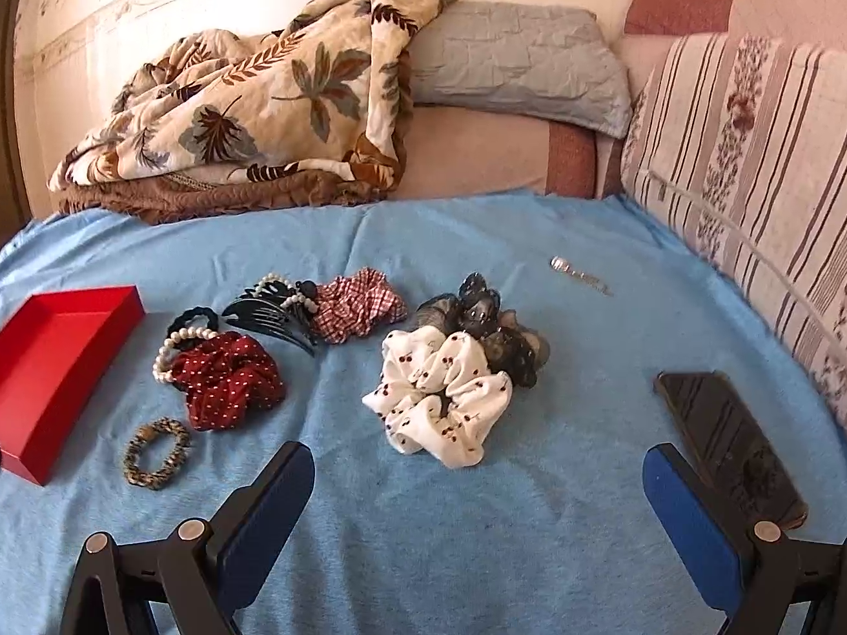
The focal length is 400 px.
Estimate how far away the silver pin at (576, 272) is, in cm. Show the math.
Actual span ≈ 7.6 cm
Edges: (550, 260), (610, 289)
Apparent span = √((610 − 550)² + (289 − 260)²) = 67 px
Depth = focal length × actual span ÷ apparent span = 400 × 7.6 ÷ 67 = 45.4 cm
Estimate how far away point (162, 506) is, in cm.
17.1
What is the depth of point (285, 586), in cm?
15.5
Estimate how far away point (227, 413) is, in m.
0.23
